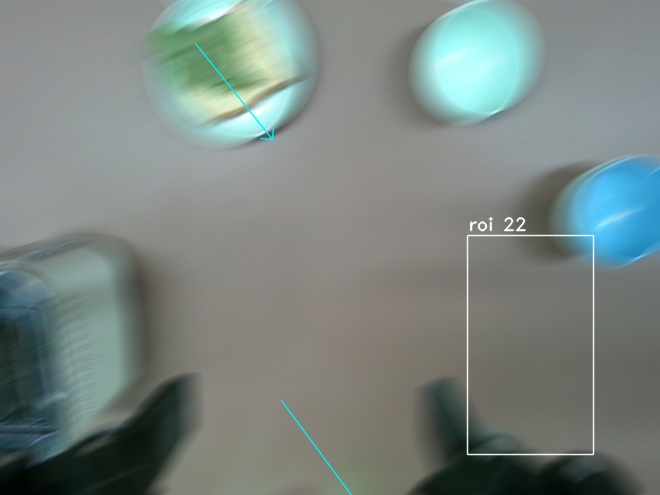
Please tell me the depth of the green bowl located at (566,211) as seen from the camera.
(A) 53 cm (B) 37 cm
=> A
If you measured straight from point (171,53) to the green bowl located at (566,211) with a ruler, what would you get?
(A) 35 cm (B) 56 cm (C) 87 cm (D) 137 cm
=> B
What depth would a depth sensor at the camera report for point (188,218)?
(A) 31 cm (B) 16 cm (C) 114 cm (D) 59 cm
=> D
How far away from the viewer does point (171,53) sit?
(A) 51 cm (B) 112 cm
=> A
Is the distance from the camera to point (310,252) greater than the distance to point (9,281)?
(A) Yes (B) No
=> A
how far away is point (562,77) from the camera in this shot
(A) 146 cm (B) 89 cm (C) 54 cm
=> C
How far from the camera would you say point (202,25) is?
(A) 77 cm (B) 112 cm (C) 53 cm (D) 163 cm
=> C
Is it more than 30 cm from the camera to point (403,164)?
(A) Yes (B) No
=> A
